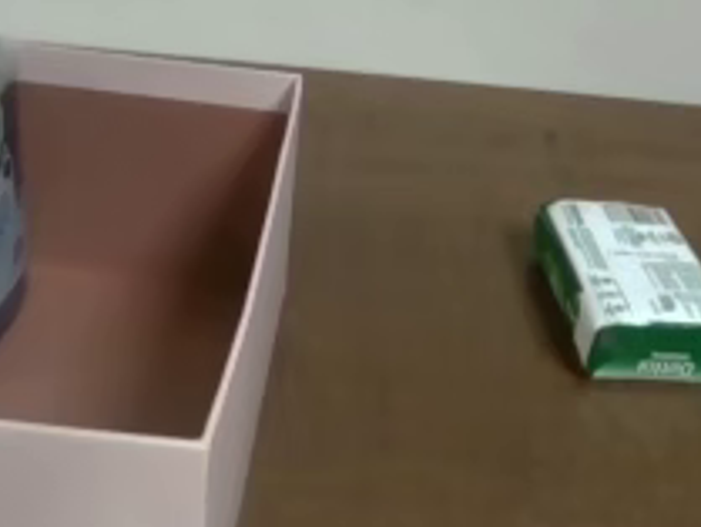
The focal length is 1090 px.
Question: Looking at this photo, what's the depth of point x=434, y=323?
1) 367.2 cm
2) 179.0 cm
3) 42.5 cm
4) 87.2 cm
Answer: 3) 42.5 cm

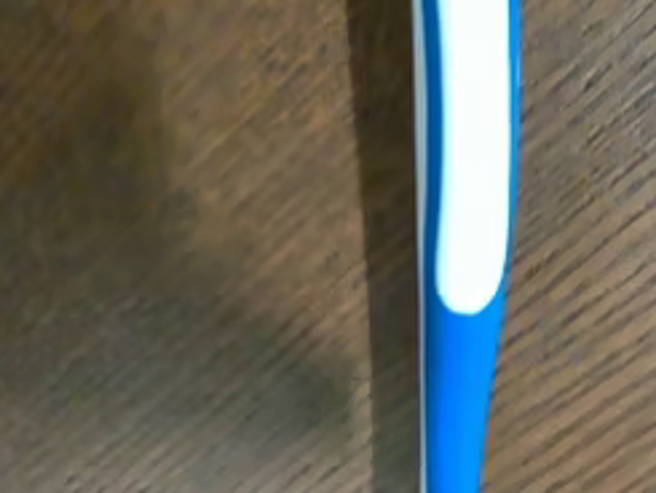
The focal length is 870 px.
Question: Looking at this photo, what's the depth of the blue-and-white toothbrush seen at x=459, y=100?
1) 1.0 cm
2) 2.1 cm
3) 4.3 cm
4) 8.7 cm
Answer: 4) 8.7 cm

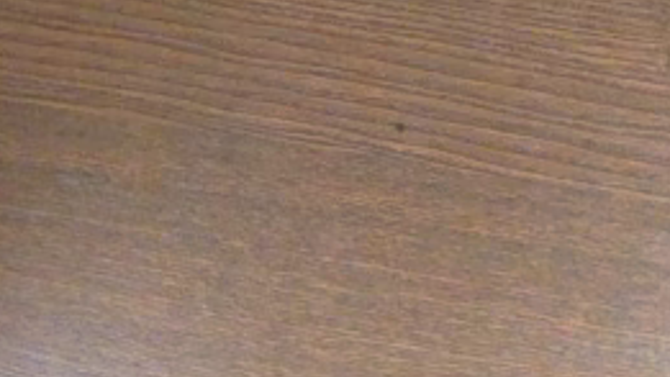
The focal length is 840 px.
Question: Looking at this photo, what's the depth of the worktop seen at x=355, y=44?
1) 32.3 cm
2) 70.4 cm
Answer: 1) 32.3 cm

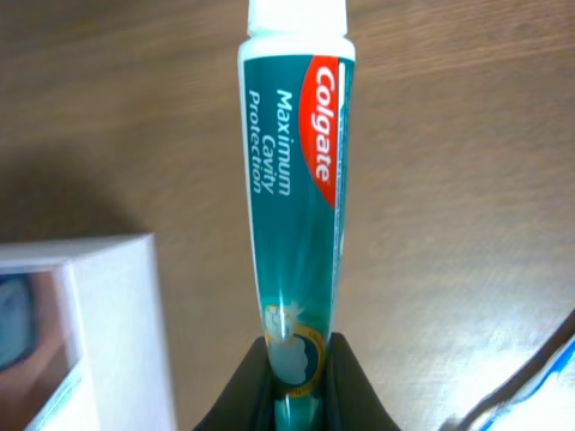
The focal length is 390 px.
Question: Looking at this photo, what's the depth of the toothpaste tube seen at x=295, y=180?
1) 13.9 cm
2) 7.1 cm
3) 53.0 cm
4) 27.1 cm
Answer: 2) 7.1 cm

